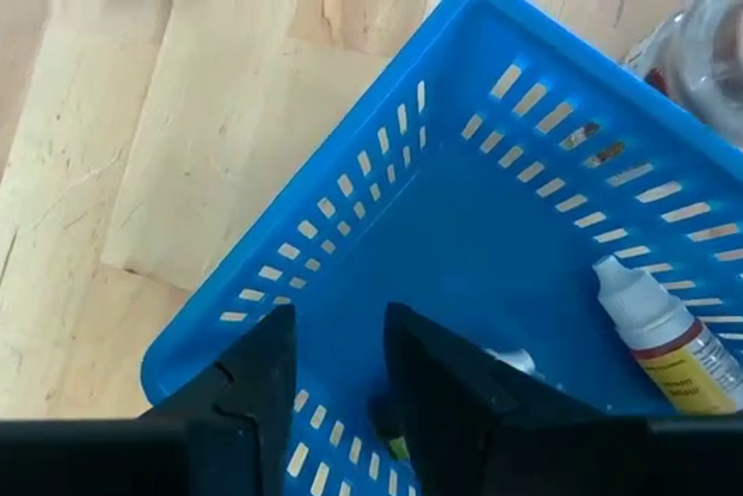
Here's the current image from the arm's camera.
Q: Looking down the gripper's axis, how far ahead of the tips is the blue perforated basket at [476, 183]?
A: 4.7 centimetres along the approach axis.
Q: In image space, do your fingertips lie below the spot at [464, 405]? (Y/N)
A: N.
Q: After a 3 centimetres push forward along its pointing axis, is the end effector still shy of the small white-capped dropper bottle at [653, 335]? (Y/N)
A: N.
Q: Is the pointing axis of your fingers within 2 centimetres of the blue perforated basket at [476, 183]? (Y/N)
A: N.
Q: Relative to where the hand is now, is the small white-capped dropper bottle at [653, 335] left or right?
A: Pretty sure it's right.
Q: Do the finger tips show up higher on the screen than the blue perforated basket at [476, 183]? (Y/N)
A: N.
